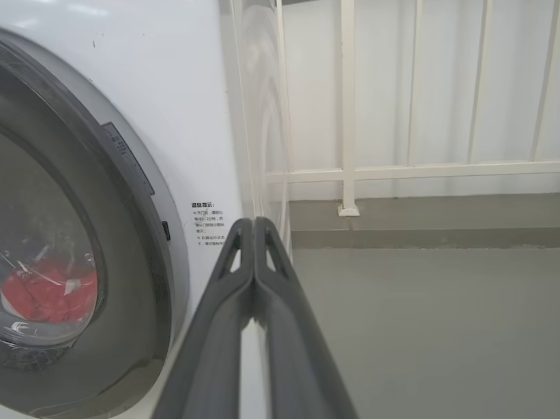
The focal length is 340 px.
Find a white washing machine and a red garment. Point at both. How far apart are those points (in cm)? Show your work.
White washing machine: pixel (46, 130), depth ≈ 26.7 cm
Red garment: pixel (52, 297), depth ≈ 46.8 cm
Difference across the image ≈ 22.2 cm
Depth difference = 46.8 - 26.7 = 20.1 cm
Total distance = √(difference across the image² + depth difference²) = √(22.2² + 20.1²) = 29.9 cm
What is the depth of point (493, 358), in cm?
66.8
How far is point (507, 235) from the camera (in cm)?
100.7
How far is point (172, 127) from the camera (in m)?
0.287
